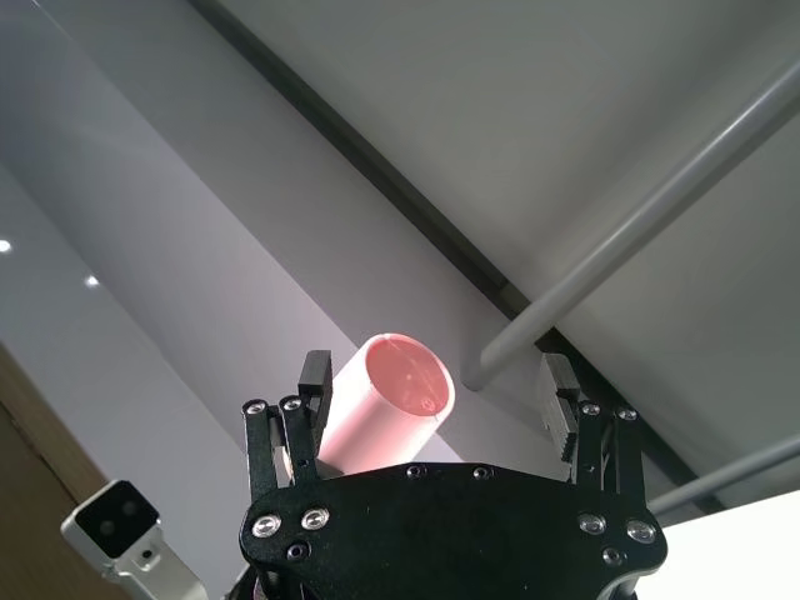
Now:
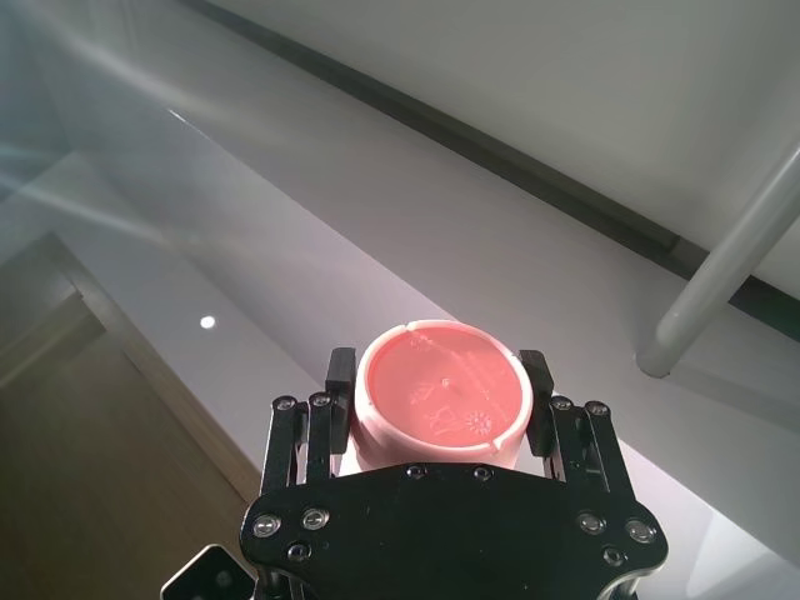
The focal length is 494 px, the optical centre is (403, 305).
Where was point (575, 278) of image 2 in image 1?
[426, 297]
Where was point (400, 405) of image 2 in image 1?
[385, 388]
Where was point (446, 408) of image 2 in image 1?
[411, 394]
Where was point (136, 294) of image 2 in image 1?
out of view
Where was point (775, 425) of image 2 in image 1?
[544, 438]
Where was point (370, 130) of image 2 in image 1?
[269, 110]
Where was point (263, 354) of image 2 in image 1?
[92, 302]
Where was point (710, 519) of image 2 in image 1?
hidden
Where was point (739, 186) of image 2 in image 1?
[558, 256]
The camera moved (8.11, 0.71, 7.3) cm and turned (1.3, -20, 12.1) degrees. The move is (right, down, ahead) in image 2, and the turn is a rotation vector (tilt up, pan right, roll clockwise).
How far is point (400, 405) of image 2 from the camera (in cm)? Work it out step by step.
In image 1: (385, 388)
Lens distortion: small
With the camera's turn undone = (385, 388) rotated by (-1.3, 20, -12.1) degrees = (582, 388)
Disparity in x = 582 - 400 = 182 px
Pixels from centre = 582 - 403 = 179 px
Depth = (focal length * move right - pixels from centre * move ahead) / disparity = (494 * 8.11 - 179 * 7.3) / 182 = (4006.34 - 1306.7) / 182 = 2699.64 / 182 = 14.8 cm
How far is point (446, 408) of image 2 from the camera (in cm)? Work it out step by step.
In image 1: (411, 394)
Lens distortion: small
With the camera's turn undone = (411, 394) rotated by (-1.3, 20, -12.1) degrees = (613, 390)
Disparity in x = 613 - 446 = 167 px
Pixels from centre = 613 - 403 = 210 px
Depth = (focal length * move right - pixels from centre * move ahead) / disparity = (494 * 8.11 - 210 * 7.3) / 167 = (4006.34 - 1533) / 167 = 2473.34 / 167 = 14.8 cm
